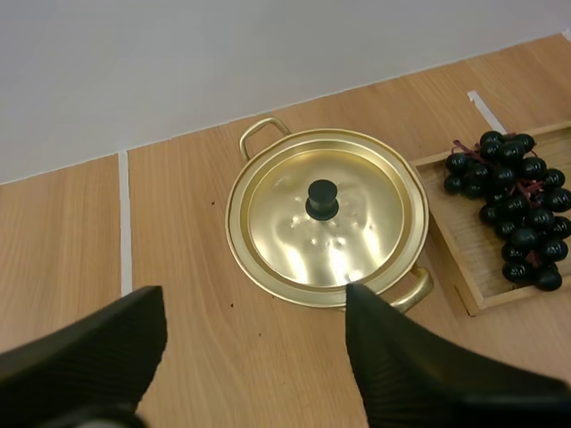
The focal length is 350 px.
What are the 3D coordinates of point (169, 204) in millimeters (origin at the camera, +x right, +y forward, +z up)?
(-141, 408, 5)

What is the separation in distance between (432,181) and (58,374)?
366 millimetres

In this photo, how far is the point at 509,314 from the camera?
306mm

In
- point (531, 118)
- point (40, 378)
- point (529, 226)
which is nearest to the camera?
point (40, 378)

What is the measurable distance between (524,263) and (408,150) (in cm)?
17.1

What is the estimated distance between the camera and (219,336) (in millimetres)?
328

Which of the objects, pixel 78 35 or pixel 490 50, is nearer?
pixel 78 35

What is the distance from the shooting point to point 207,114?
43.8 centimetres

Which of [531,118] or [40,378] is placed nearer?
[40,378]

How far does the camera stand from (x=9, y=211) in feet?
1.414

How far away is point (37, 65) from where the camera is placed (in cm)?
33.2

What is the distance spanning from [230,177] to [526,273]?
0.310 m

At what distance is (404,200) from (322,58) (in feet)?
0.694

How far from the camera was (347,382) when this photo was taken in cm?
29.6

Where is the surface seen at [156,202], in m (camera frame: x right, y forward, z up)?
(-0.157, 0.410, 0.007)

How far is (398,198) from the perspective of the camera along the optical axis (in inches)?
11.71

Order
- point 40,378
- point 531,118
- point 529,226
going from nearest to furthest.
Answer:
point 40,378
point 529,226
point 531,118

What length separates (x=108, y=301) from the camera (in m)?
0.359

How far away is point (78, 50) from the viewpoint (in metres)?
0.329

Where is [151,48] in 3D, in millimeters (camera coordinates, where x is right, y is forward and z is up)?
(-139, 346, 161)

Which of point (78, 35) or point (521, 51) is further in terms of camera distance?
point (521, 51)

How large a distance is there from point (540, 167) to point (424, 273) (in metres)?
0.154

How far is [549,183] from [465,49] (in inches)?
9.26
